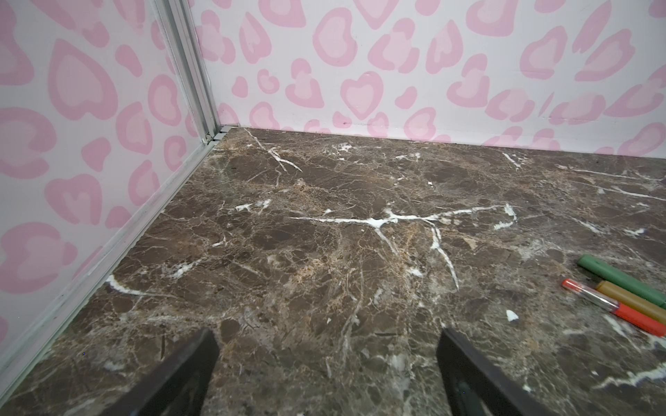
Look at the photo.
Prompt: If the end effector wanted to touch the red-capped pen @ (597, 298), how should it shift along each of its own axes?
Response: 24.1 cm to the right, 7.2 cm down, 8.7 cm forward

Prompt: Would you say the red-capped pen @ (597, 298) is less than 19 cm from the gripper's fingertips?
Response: no

